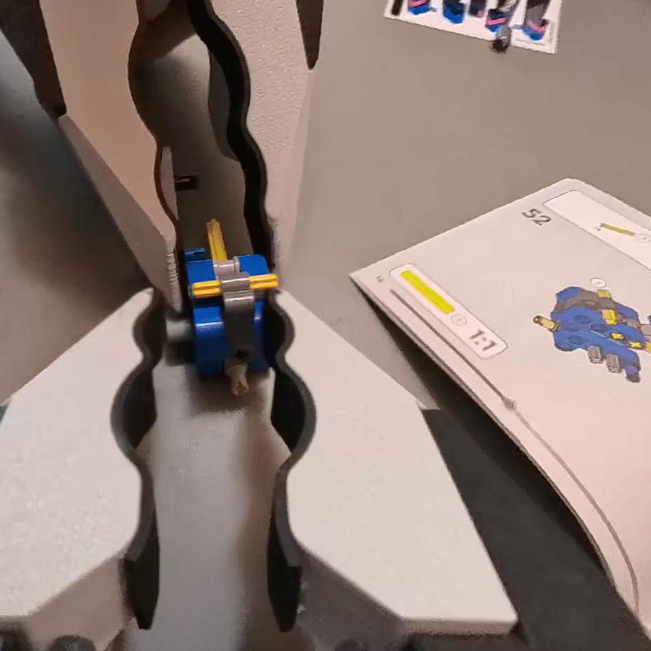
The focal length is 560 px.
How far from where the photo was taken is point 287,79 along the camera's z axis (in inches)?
6.43

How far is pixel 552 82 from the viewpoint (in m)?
0.277

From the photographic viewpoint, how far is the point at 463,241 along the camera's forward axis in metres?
0.220

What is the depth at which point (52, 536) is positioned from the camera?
6.5cm

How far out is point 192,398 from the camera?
17.2cm

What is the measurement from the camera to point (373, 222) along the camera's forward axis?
0.725 feet

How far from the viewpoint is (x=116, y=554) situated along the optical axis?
64 millimetres

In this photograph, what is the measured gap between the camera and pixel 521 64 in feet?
0.922

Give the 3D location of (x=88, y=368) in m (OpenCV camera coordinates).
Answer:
(-0.043, 0.008, 0.095)

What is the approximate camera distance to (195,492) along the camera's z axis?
0.158 m
